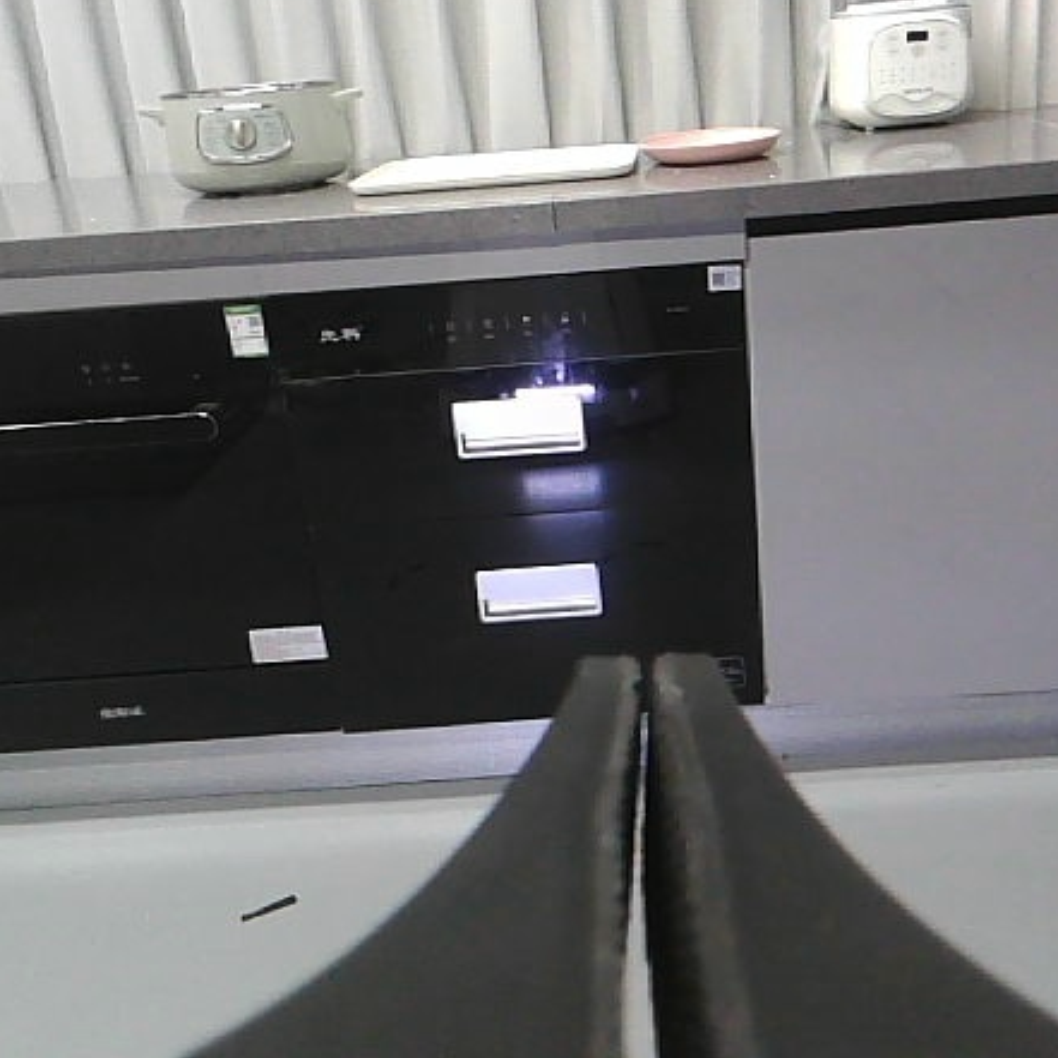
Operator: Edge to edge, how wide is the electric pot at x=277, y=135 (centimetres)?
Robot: I'd put it at 13.6 cm.
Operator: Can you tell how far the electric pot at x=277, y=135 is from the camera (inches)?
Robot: Somewhere near 63.0 in.
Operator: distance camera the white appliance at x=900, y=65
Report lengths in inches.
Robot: It's 68.9 in away.
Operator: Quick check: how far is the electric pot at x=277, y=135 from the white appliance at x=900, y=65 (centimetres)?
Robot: 89.1 cm
